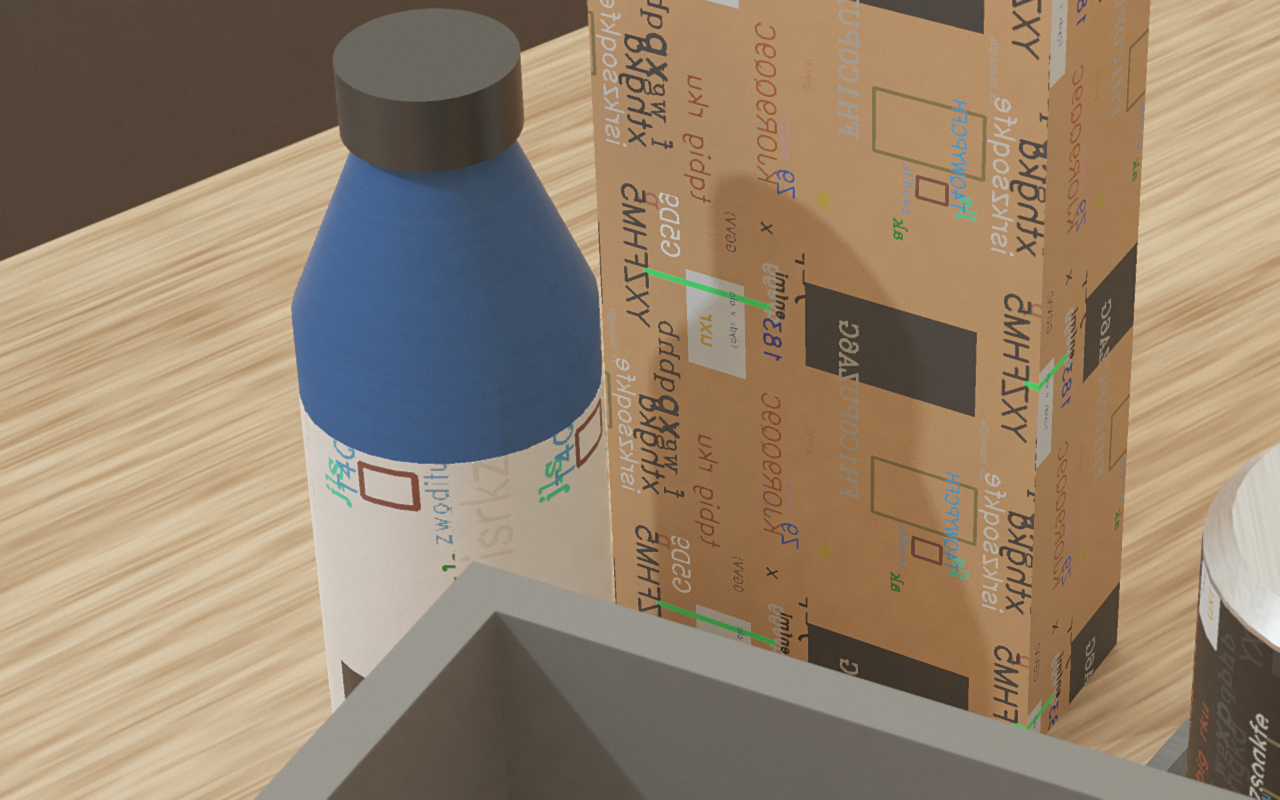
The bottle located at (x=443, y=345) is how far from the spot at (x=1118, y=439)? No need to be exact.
The distance is about 144 mm.
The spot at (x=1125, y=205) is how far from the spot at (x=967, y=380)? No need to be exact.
The distance is about 42 mm.
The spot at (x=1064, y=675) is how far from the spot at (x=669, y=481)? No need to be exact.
The distance is about 82 mm.
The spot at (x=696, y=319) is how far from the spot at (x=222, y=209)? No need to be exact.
The distance is about 213 mm.
